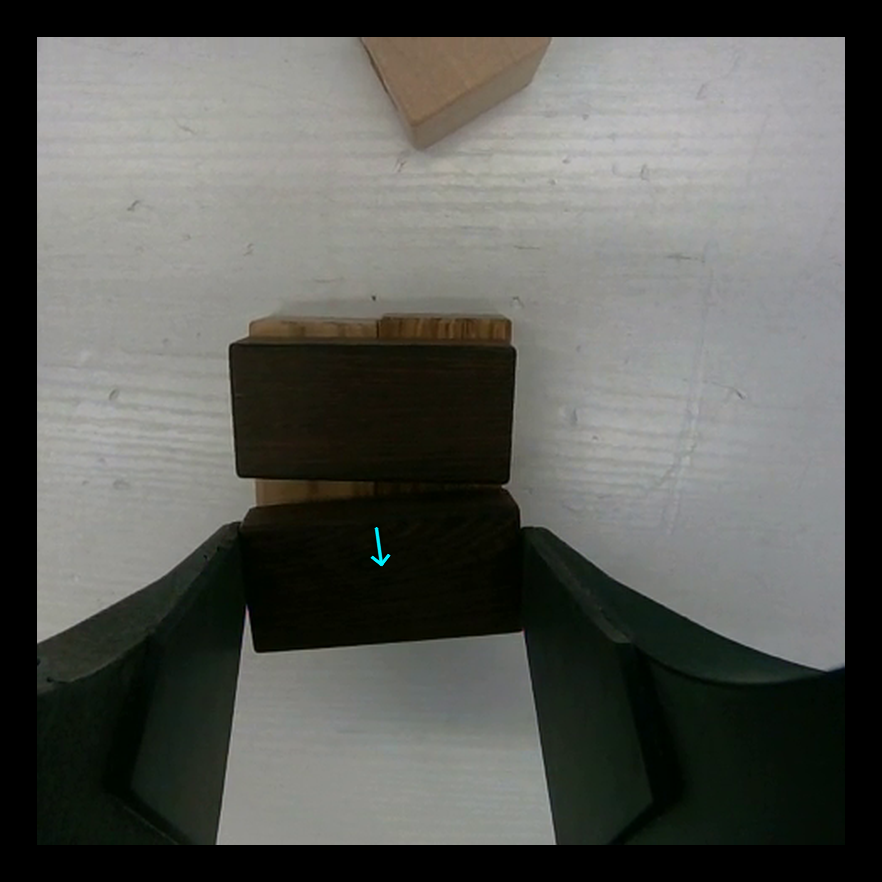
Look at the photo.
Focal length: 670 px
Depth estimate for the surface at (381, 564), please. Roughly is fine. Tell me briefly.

140 millimetres or so.

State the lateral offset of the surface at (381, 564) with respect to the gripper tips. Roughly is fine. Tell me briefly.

Just about 2 millimetres to the left.

